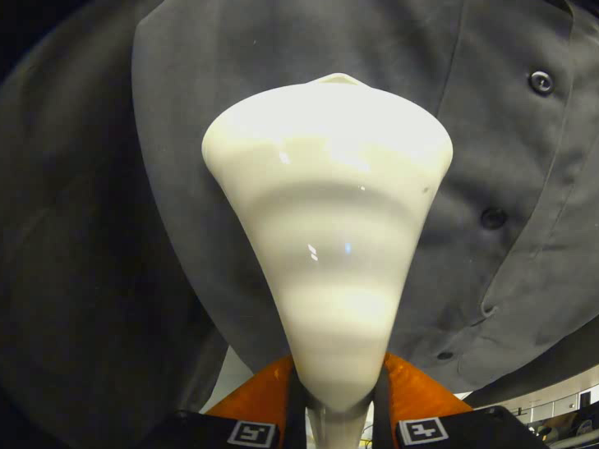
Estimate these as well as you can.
What distance is the spot at pixel (543, 200) from the camera at? (Unit: centimeters) A rough figure will do. Answer: Depth: 12 centimetres.
Measure the spot at pixel (208, 206) to the spot at pixel (534, 230), straight line. (Unit: centimeters) A rough figure will do. Answer: About 25 centimetres apart.
What's the straight distance from the spot at pixel (527, 190) over to the spot at pixel (543, 200)? (Unit: centimeters) A rough figure will do. Answer: Somewhere around 2 centimetres.
Range to the spot at pixel (513, 195)? (Unit: centimeters) A rough figure will do. Answer: Looks like 13 centimetres.
what is distance between the spot at pixel (499, 154) and the spot at pixel (564, 234)
(Unit: centimeters) A rough figure will do. Answer: Best guess: 11 centimetres.
From the camera's point of view, is the spot at pixel (564, 234) more than 30 centimetres away? Reply YES or NO. Answer: NO
So how far away from us is the spot at pixel (534, 230) in this picture? (Unit: centimeters) A rough figure will do. Answer: About 14 centimetres from the camera.
